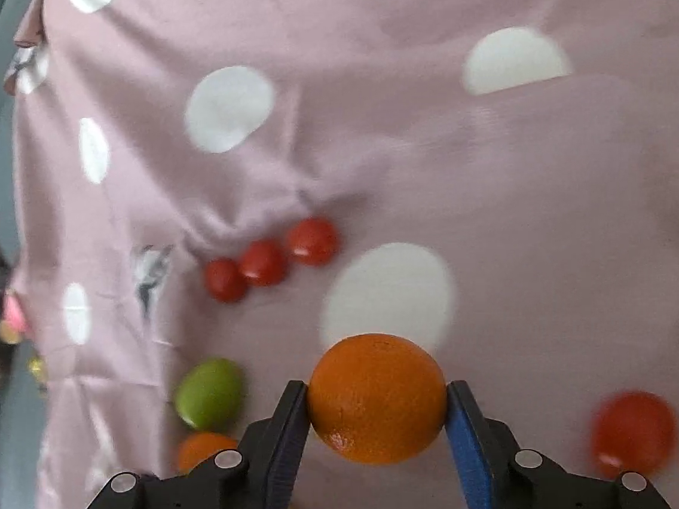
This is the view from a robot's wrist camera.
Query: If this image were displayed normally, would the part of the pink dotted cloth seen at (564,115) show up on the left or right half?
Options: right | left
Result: right
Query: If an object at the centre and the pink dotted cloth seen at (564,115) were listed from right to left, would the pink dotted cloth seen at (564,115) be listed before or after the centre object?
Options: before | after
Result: before
